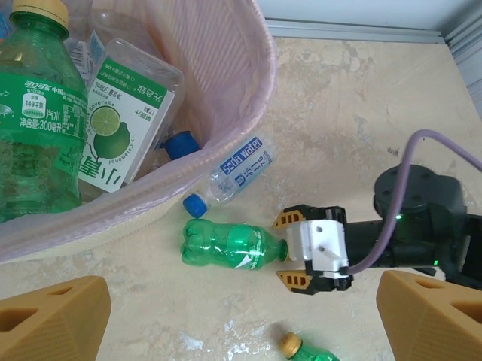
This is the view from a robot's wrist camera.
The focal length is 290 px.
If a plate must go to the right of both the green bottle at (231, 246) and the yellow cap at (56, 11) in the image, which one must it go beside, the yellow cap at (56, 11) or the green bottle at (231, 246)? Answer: The green bottle
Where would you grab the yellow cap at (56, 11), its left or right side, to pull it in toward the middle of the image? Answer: Right
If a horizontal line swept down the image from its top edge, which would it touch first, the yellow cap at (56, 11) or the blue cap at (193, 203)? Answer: The yellow cap
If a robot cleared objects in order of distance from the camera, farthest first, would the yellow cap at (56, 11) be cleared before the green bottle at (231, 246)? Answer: No
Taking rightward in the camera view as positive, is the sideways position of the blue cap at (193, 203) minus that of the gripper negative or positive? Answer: Negative
